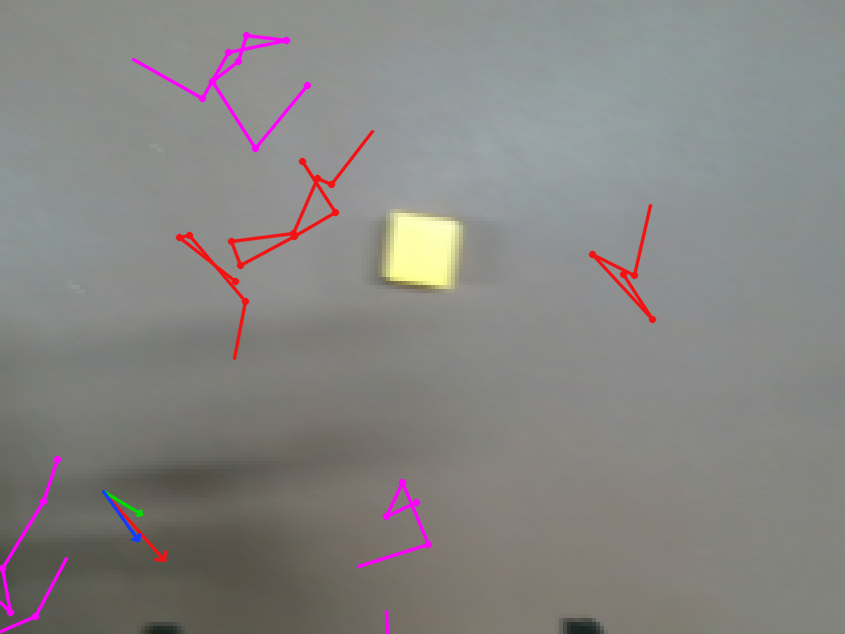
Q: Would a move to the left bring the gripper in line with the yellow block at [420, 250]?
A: no
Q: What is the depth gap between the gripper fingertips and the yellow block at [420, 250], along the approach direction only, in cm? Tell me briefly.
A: Something like 34.5 cm.
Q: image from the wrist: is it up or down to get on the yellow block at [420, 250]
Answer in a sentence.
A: Camera frame says up.
